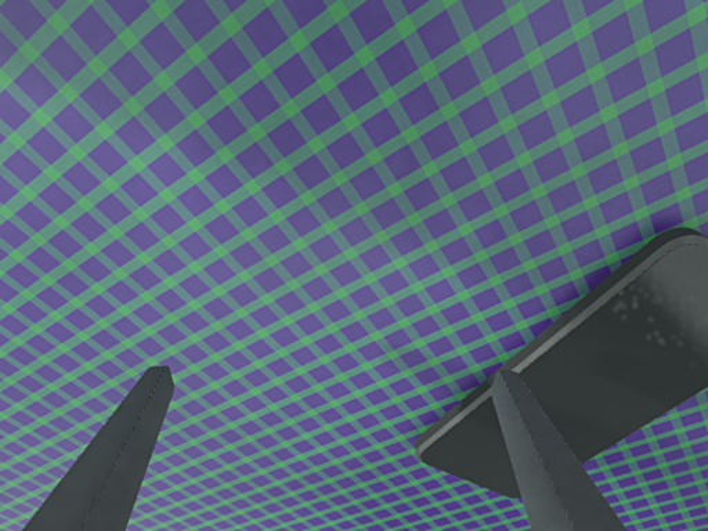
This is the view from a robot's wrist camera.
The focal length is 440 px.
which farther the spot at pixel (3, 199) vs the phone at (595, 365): the phone at (595, 365)
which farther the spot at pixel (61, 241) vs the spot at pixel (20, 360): the spot at pixel (20, 360)
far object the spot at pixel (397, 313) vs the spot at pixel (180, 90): the spot at pixel (397, 313)
